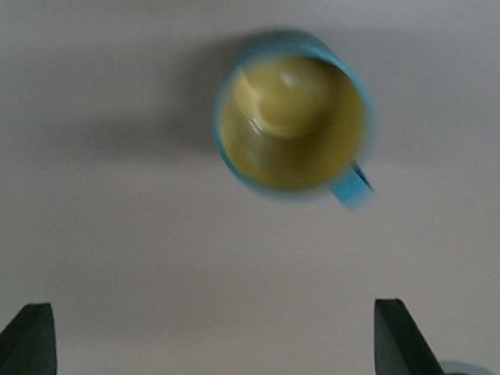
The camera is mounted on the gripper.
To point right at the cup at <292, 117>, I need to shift 4.2 centimeters right and 3.2 centimeters up.
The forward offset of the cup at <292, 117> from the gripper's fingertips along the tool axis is 21.4 centimeters.
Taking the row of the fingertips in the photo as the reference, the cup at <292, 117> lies above it.
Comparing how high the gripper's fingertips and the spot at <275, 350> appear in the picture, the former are higher.
